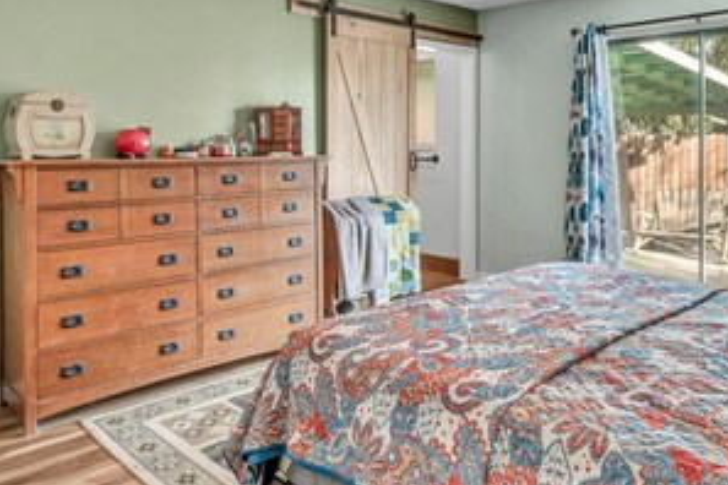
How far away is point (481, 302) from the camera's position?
8.31 feet

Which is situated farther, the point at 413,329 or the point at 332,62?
the point at 332,62

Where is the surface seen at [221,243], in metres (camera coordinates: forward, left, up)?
(3.61, 0.76, 0.02)

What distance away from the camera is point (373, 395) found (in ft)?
6.36

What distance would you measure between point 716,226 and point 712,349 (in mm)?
3134

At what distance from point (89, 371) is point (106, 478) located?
0.66 metres

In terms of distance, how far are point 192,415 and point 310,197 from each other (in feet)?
4.63

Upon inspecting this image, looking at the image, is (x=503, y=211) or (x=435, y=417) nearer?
(x=435, y=417)

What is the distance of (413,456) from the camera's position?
180 centimetres

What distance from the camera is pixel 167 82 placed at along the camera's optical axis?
12.4 feet

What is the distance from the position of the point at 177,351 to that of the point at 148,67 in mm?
1585

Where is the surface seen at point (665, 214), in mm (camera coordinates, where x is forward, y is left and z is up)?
(5001, -2342, 240)

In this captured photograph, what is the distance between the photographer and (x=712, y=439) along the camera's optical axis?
4.67 feet

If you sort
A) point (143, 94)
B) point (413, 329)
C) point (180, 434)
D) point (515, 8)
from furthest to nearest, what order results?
point (515, 8), point (143, 94), point (180, 434), point (413, 329)

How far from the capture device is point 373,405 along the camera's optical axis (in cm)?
193

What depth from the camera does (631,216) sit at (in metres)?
5.23

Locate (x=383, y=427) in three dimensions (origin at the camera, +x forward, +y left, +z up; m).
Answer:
(1.89, -0.06, -0.49)

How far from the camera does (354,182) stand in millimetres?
4870

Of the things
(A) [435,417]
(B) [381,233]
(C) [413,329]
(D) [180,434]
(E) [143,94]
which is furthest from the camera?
(B) [381,233]

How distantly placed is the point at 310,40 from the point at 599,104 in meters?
2.24

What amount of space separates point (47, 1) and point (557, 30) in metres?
3.72

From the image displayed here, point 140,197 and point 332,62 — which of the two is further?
point 332,62

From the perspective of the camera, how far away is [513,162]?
18.4 ft
